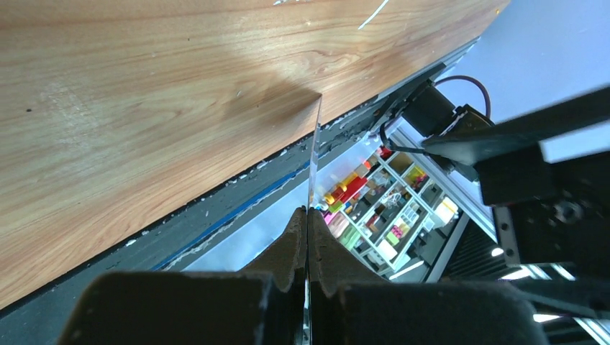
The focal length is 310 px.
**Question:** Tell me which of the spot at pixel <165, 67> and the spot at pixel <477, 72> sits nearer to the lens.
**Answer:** The spot at pixel <165, 67>

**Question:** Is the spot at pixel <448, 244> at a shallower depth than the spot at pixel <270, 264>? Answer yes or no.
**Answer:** No

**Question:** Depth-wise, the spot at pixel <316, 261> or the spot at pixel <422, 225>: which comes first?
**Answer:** The spot at pixel <316, 261>

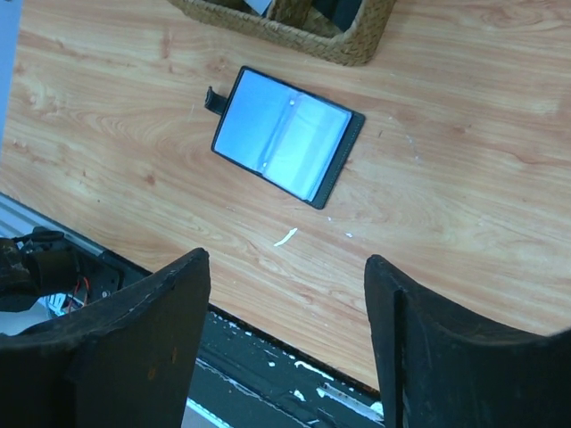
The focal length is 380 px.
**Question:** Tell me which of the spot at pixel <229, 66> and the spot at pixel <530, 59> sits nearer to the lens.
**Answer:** The spot at pixel <530, 59>

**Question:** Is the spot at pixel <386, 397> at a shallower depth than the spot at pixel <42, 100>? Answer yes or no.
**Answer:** Yes

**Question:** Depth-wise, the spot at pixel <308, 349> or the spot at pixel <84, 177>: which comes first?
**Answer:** The spot at pixel <308, 349>

